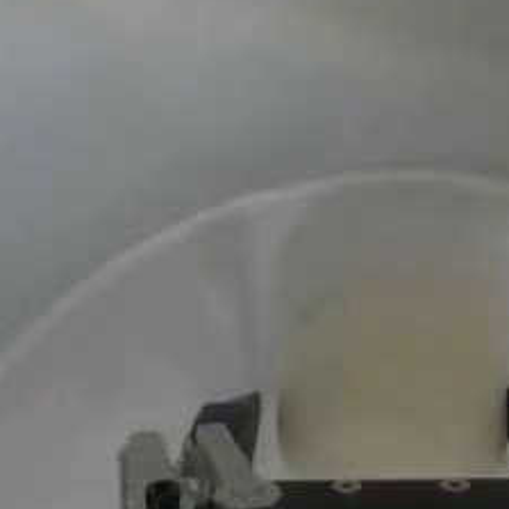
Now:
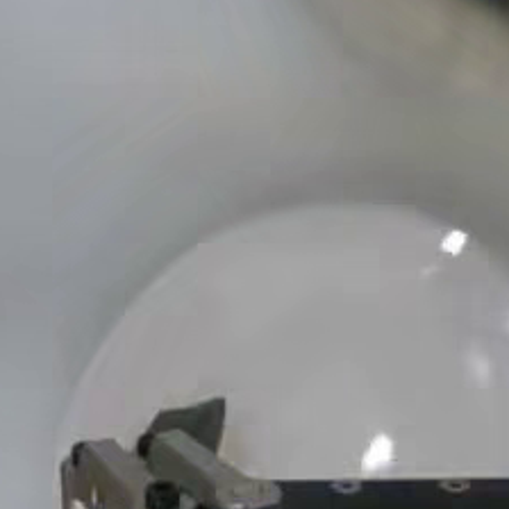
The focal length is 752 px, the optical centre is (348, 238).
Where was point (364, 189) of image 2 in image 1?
[436, 143]
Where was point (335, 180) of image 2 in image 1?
[382, 127]
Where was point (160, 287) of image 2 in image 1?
[56, 335]
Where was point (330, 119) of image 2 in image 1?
[371, 15]
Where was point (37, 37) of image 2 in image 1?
out of view
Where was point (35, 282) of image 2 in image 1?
out of view
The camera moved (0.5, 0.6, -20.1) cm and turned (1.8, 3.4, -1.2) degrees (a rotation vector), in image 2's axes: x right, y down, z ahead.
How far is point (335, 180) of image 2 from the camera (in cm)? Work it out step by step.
Match in image 1: (382, 127)
Lens distortion: small
Without the rotation = (382, 127) rotated by (-1.8, -3.4, 1.2) degrees = (339, 151)
Shift in y = 151 - 180 = -29 px
Pixels from centre = 151 - 238 = -87 px
Depth = (focal length * move down - pixels from centre * move ahead) / shift = (752 * 0.6 - (-87) * (-20.1)) / (-29) = (451.2 - 1748.7) / (-29) = -1297.5 / (-29) = 44.7 cm
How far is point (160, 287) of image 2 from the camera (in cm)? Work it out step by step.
Match in image 1: (56, 335)
Lens distortion: small
Without the rotation = (56, 335) rotated by (-1.8, -3.4, 1.2) degrees = (0, 355)
Shift in x = 0 - 160 = -160 px
Pixels from centre = 0 - 348 = -348 px
Depth = (focal length * move right - pixels from centre * move ahead) / shift = (752 * 0.5 - (-348) * (-20.1)) / (-160) = (376 - 6994.8) / (-160) = -6618.8 / (-160) = 41.4 cm
